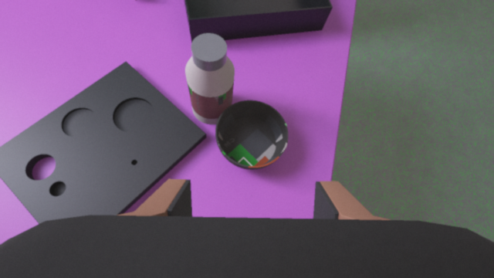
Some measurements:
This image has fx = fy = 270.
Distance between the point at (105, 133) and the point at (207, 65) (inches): 6
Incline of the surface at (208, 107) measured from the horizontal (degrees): 90
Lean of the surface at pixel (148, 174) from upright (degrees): 90
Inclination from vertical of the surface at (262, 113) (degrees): 16
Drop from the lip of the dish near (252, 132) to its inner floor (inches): 1
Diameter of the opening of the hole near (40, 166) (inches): 1
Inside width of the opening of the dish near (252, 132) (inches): 3
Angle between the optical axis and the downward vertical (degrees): 23
